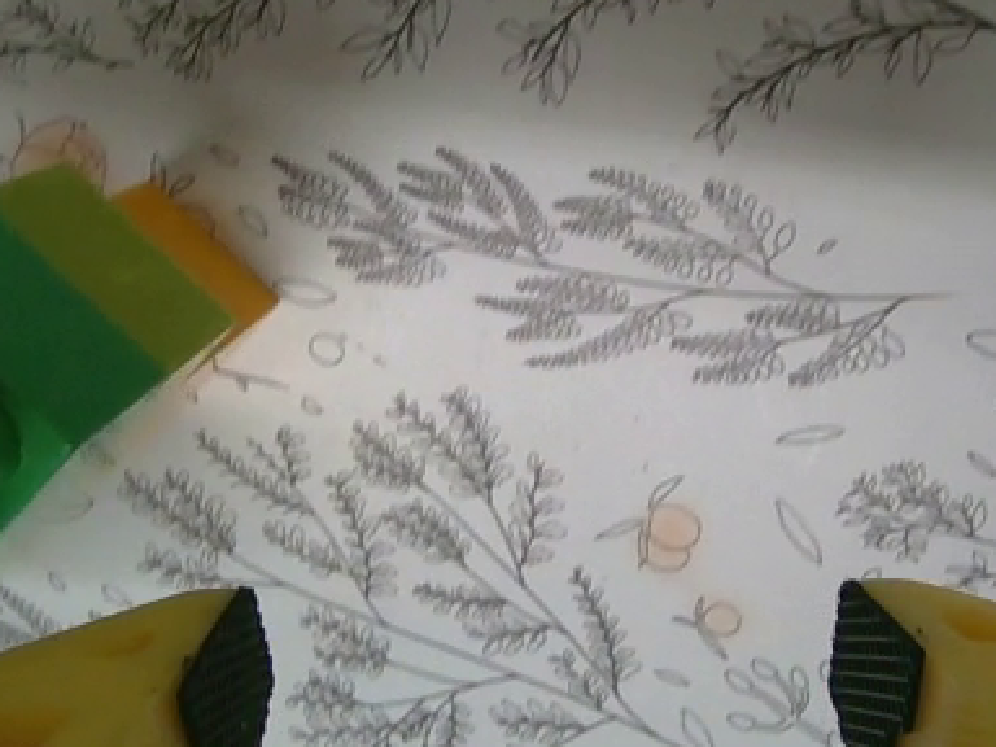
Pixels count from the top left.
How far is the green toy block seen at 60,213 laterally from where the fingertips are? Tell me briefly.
Something like 70 millimetres left.
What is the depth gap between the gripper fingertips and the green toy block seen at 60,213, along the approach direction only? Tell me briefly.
66 millimetres forward.
